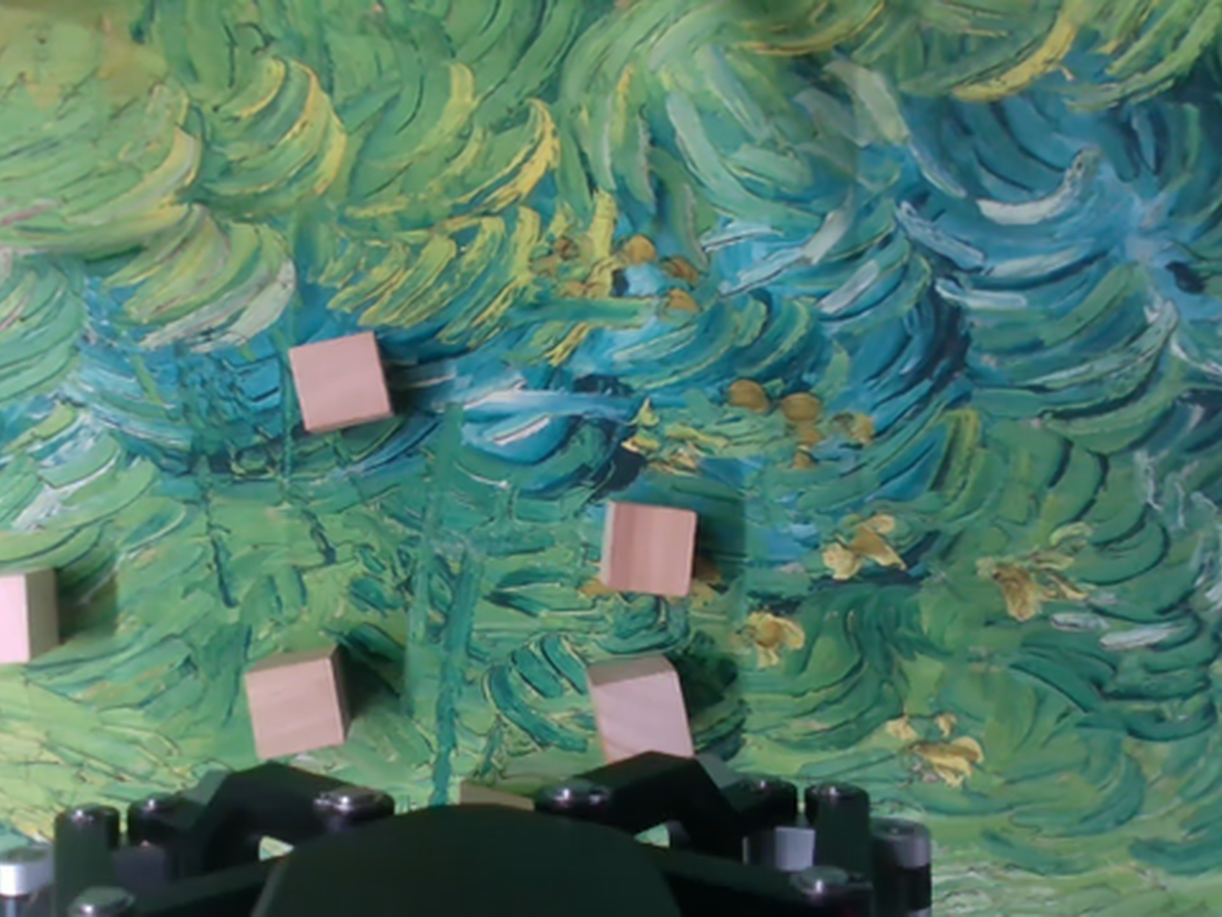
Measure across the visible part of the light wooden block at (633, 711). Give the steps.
Real span: about 3.0 cm
Endpoints: (597, 717), (682, 704)
Span in the image = sqrt((682 - 597)^2 + (717 - 704)^2) = 86 px
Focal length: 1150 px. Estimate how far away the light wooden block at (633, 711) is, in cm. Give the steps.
Distance from the camera = focal length * real span / span in the image = 1150 * 3.0 / 86 = 40.1 cm
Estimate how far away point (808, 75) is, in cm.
42.5
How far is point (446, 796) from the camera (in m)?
0.42
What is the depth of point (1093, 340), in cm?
42.9
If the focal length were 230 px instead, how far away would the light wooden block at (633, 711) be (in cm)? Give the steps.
Distance from the camera = focal length * real span / span in the image = 230 * 3.0 / 86 = 8.0 cm
